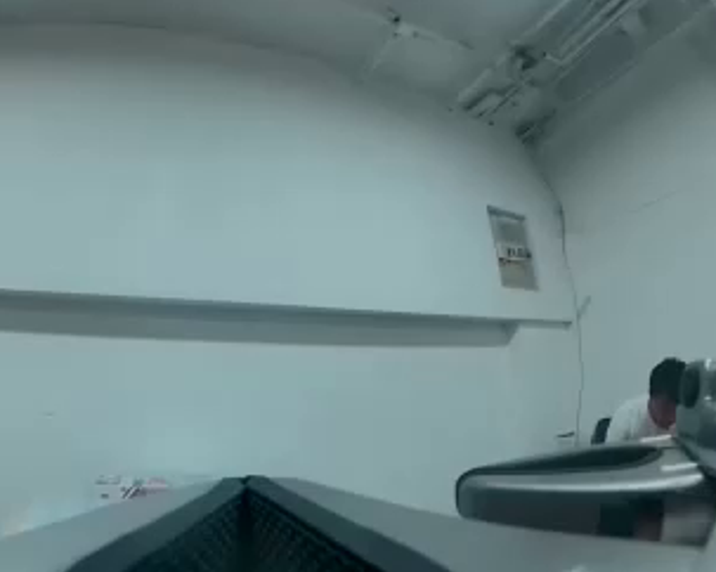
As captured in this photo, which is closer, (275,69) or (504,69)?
(275,69)

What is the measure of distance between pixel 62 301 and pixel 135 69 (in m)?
1.298

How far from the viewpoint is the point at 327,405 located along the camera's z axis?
66.96 inches

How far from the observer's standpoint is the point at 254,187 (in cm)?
163.8

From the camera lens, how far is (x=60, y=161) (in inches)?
45.89

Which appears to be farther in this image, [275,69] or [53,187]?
[275,69]

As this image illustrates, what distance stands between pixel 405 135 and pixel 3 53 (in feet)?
8.034

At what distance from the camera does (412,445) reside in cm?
190.5

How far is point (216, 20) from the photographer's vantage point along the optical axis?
1.692 metres

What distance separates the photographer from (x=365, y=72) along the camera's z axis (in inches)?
88.72

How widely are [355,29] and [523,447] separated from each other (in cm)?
284.7

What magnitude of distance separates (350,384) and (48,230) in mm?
1596

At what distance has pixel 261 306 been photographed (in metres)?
1.518

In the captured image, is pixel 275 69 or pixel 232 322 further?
pixel 275 69

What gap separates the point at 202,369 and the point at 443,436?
1411mm

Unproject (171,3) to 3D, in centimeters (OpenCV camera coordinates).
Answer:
(-87.8, -159.6, 149.7)

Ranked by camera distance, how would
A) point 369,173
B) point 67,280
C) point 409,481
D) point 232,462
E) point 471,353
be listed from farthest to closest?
point 471,353 > point 369,173 > point 409,481 > point 232,462 > point 67,280

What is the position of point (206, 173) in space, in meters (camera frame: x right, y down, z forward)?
(-0.677, -0.544, 1.530)

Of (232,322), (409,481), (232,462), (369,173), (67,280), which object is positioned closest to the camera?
(67,280)

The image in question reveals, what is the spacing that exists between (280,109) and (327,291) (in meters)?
1.058

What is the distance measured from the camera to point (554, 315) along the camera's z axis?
266.6 centimetres

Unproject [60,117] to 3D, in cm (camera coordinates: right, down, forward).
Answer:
(-132.9, -86.3, 120.9)

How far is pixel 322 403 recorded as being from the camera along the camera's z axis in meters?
1.692
